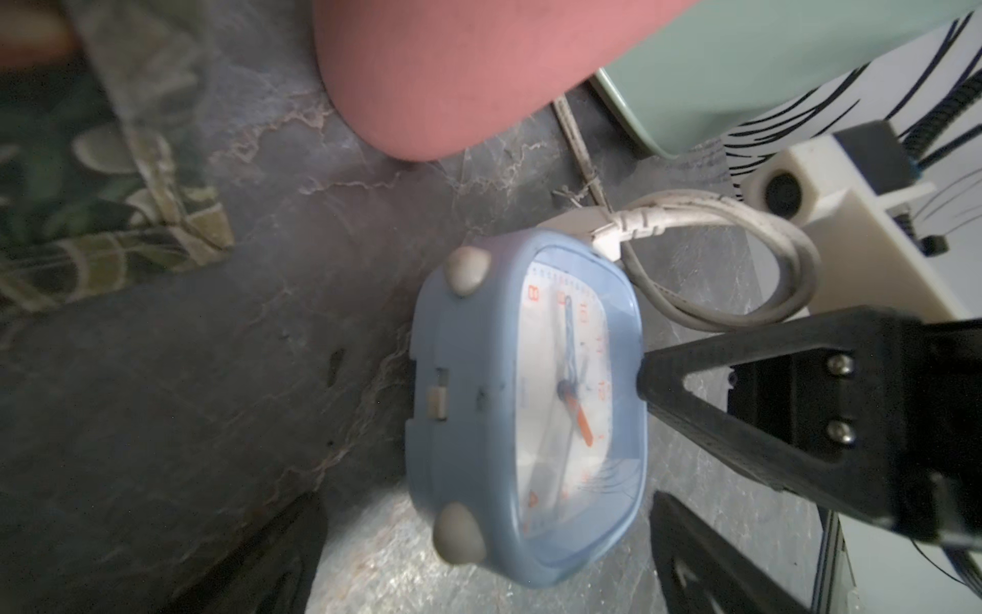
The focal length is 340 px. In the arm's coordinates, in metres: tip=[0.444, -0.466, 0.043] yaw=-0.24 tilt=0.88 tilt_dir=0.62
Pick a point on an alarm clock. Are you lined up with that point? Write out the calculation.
Alarm clock: pixel (486, 436)
Where the gripper would land, going straight down: (488, 504)
Error right in the picture ≈ -0.012 m
Error up in the picture ≈ 0.020 m
Picture right, in the arm's axes = (cos(yaw), sin(yaw)) = (cos(-0.24), sin(-0.24)) = (0.971, -0.238)
Picture up, in the arm's axes = (-sin(yaw), cos(yaw)) = (0.238, 0.971)
Move = error right * picture right + error up * picture up = -0.012 * (0.971, -0.238) + 0.020 * (0.238, 0.971) = (-0.007, 0.022) m
Target = tip + move = (0.444, -0.466) + (-0.007, 0.022) = (0.437, -0.444) m
Length of the move = sqrt((-0.007)^2 + 0.022^2) = 0.023 m
Lined up (within 0.02 m)? 0.023 >= 0.02, so no
